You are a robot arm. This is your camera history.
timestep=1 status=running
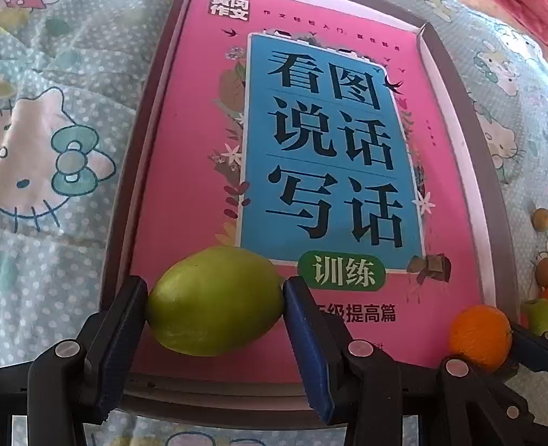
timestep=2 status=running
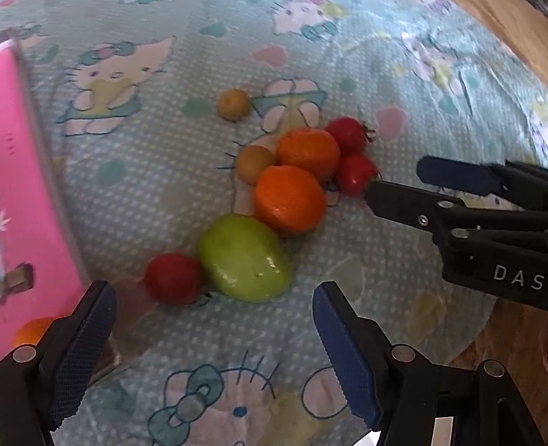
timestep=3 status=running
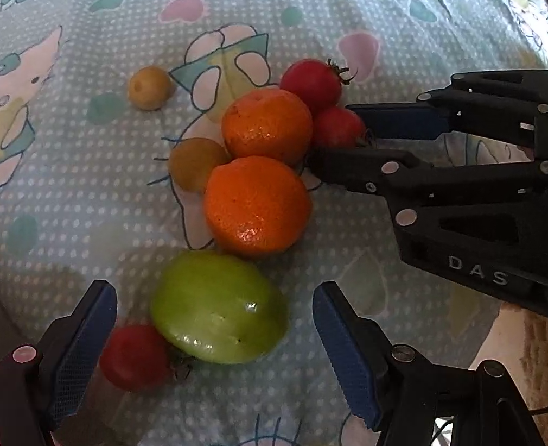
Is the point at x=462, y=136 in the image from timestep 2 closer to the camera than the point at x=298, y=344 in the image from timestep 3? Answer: no
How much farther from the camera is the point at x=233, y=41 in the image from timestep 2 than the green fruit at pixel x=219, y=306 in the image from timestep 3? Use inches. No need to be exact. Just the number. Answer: 6
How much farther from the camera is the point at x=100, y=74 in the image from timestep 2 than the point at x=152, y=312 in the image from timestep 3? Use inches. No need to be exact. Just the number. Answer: 4
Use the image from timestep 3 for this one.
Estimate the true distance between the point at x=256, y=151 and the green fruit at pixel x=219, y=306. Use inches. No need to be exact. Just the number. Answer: 3
